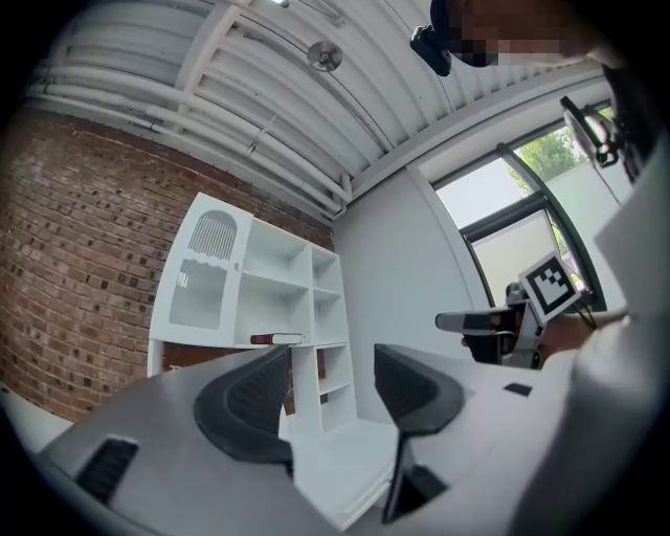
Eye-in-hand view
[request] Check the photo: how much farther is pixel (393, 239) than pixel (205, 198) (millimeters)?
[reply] 748 millimeters
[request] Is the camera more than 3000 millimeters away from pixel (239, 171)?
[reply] No
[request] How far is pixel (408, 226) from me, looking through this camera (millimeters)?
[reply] 1266 millimeters
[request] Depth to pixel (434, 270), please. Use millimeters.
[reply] 1025 millimeters
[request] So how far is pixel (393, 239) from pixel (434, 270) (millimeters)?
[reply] 471 millimeters
